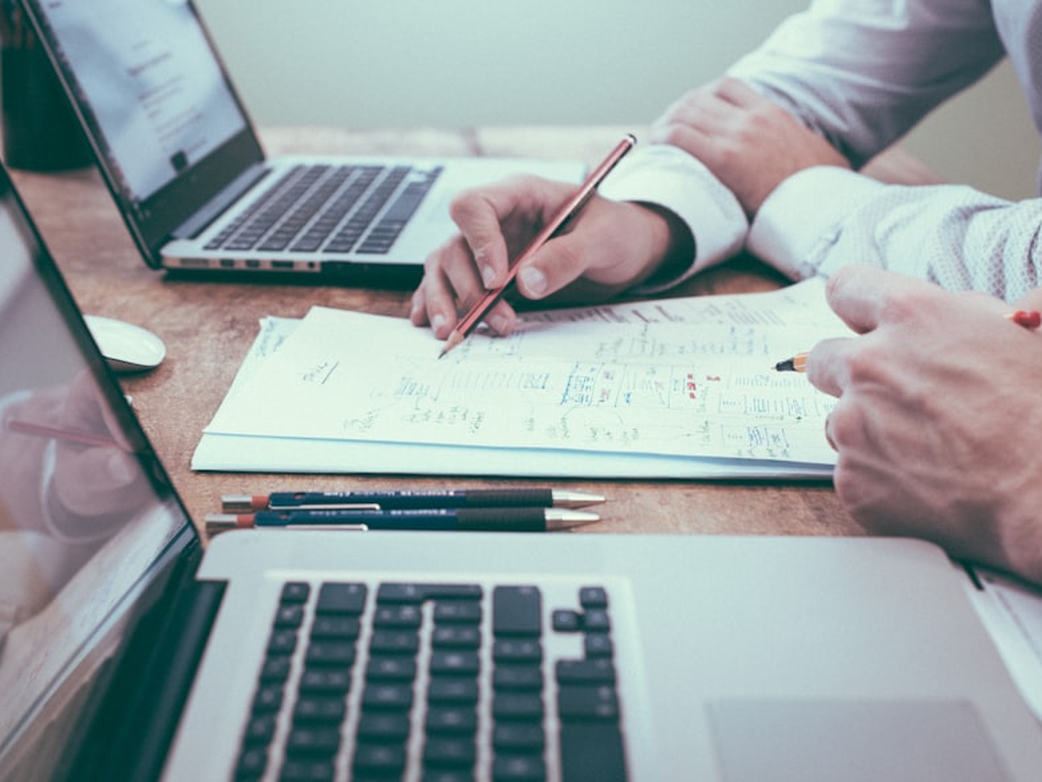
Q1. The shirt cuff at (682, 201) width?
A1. 7.8 centimetres

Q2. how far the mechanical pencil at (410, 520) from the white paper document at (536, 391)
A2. 10.1 centimetres

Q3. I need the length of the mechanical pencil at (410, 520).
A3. 13.7 centimetres

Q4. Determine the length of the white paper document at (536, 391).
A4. 25.6 centimetres

